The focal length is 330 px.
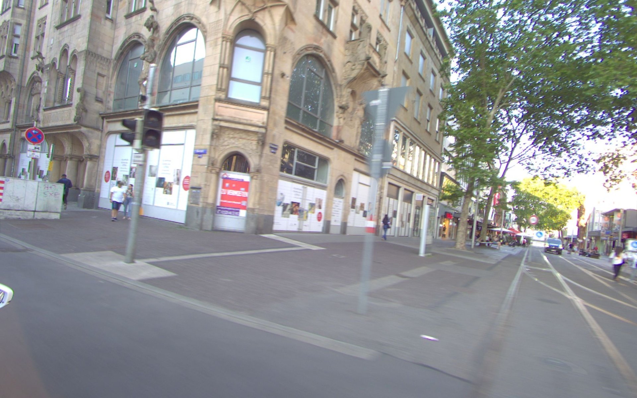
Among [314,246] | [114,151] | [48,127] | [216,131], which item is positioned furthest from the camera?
[48,127]

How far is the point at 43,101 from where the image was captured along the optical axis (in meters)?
20.8

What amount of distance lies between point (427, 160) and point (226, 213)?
24700 millimetres

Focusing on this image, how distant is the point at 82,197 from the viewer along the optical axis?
60.3 ft

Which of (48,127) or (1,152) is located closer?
(48,127)

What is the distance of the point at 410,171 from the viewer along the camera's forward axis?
29864mm

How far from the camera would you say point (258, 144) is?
1324cm

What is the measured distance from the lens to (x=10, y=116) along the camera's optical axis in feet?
87.3

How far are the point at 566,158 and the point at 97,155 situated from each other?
3451cm

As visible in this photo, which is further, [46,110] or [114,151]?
[46,110]

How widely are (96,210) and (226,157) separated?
10385 millimetres

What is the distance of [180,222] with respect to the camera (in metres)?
14.4

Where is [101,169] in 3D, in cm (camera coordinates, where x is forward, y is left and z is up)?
(1856, 1241, 206)

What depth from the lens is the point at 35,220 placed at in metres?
12.2

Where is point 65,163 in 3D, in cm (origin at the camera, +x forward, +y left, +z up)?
(2193, 1707, 288)

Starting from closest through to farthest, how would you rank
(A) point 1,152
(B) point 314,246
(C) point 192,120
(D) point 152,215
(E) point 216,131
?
(E) point 216,131 → (B) point 314,246 → (C) point 192,120 → (D) point 152,215 → (A) point 1,152

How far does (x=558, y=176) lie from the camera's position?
104 feet

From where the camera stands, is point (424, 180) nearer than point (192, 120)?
No

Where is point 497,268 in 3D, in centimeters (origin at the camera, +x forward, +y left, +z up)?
(1517, -821, -271)

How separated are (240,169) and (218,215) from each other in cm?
1438

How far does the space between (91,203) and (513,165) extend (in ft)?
117

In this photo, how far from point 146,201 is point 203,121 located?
5.60 meters

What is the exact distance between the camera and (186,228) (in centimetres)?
1347
